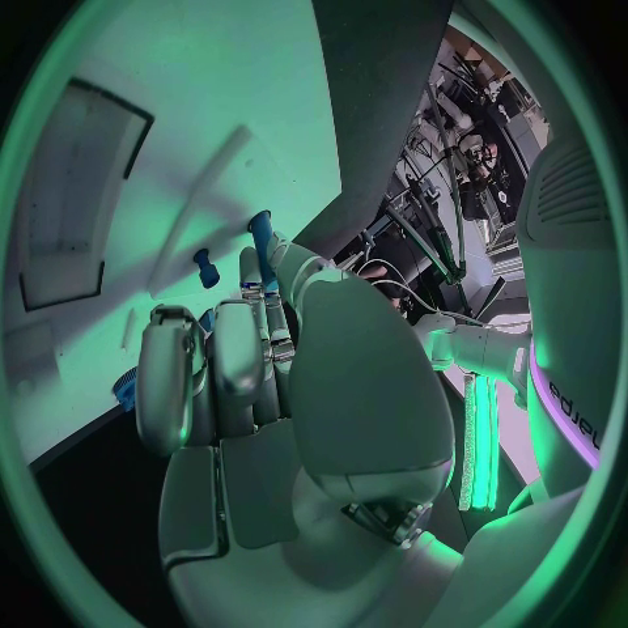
Prompt: What's the camera's distance to the surface at (339, 192)? Report lengths in inches. Roughly is fine. Write numbers in words.
Response: eight inches

Prompt: What's the depth of the surface at (365, 198) in this frame? Report lengths in inches. Roughly is fine. Write numbers in words.
Response: twelve inches

Prompt: The surface at (289, 233) — depth? Report lengths in inches. Roughly is fine. Write numbers in words.
Response: eight inches

